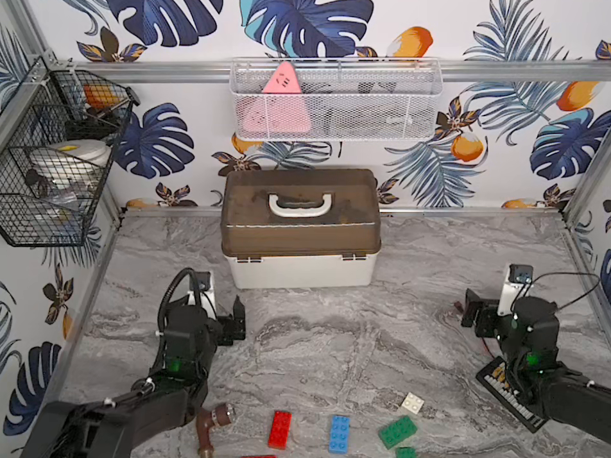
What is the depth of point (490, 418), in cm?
90.0
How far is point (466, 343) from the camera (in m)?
1.002
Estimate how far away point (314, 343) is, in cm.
99.9
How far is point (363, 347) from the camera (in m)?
0.995
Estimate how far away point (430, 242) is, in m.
1.181
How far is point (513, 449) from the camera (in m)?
0.864
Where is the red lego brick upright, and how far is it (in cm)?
(281, 420), 88.1 cm
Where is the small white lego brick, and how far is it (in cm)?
(412, 402), 90.3 cm
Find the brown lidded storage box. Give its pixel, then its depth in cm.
(301, 233), 95.5 cm
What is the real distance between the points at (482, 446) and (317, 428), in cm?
30.1
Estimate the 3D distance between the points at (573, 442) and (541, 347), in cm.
29.3
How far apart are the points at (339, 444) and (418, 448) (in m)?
0.142
